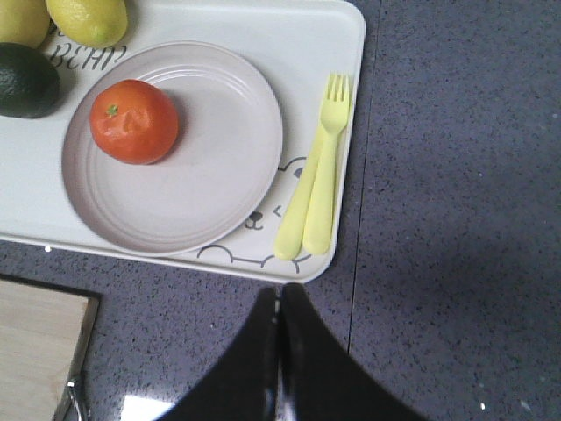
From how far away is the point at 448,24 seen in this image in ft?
1.30

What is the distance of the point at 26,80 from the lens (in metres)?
0.38

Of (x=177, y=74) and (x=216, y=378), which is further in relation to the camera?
(x=177, y=74)

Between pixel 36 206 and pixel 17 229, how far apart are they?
1.00 inches

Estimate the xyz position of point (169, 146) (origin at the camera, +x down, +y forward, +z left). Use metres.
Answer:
(-0.046, 0.375, 0.094)

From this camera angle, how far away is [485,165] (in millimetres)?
356

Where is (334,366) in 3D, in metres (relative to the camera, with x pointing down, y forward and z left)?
(0.029, 0.075, -0.010)

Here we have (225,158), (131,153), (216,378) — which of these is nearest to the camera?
(216,378)

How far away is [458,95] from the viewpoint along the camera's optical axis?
0.38 m

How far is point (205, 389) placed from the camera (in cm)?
6.9

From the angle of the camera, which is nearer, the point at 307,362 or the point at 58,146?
the point at 307,362

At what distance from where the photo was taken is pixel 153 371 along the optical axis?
34.7 centimetres

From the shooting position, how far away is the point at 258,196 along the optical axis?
1.172 ft

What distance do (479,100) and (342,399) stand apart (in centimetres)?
36.7

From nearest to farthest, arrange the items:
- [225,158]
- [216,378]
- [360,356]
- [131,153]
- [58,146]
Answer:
[216,378]
[360,356]
[131,153]
[225,158]
[58,146]

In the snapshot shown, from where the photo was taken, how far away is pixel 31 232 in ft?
1.29

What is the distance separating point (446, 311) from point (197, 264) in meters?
0.20

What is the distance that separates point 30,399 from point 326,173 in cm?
29.4

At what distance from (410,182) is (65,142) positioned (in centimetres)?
30.2

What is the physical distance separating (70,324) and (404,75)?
353 millimetres

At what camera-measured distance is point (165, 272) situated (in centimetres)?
36.9

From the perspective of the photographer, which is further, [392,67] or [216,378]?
[392,67]

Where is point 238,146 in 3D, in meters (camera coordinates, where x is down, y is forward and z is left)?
(-0.049, 0.388, 0.035)
